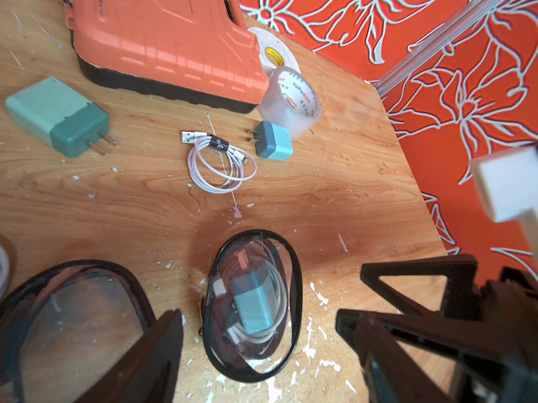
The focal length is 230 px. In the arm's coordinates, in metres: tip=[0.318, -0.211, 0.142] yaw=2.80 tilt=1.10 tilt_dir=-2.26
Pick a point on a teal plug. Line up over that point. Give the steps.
Teal plug: pixel (47, 108)
Going straight down, the gripper lands at: (202, 327)
Gap right in the picture ≈ -0.133 m
Gap up in the picture ≈ 0.128 m
Picture right, in the arm's axes = (cos(yaw), sin(yaw)) = (cos(2.80), sin(2.80)) = (-0.942, 0.335)
Picture up, in the arm's axes = (-sin(yaw), cos(yaw)) = (-0.335, -0.942)
Move = gap right × picture right + gap up × picture up = -0.133 × (-0.942, 0.335) + 0.128 × (-0.335, -0.942) = (0.082, -0.165) m
Target = tip + move = (0.318, -0.211) + (0.082, -0.165) = (0.400, -0.376) m
Distance to move = √(0.082² + (-0.165)²) = 0.184 m
Lined up already (within 0.02 m)? 0.184 ≥ 0.02, so no
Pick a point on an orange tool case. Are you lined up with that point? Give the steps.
Orange tool case: pixel (175, 49)
Going straight down, the gripper lands at: (202, 327)
Gap right in the picture ≈ -0.070 m
Gap up in the picture ≈ 0.212 m
Picture right, in the arm's axes = (cos(yaw), sin(yaw)) = (cos(2.80), sin(2.80)) = (-0.942, 0.335)
Picture up, in the arm's axes = (-sin(yaw), cos(yaw)) = (-0.335, -0.942)
Move = gap right × picture right + gap up × picture up = -0.070 × (-0.942, 0.335) + 0.212 × (-0.335, -0.942) = (-0.005, -0.223) m
Target = tip + move = (0.318, -0.211) + (-0.005, -0.223) = (0.313, -0.434) m
Distance to move = √((-0.005)² + (-0.223)²) = 0.223 m
Lined up (within 0.02 m)? 0.223 ≥ 0.02, so no
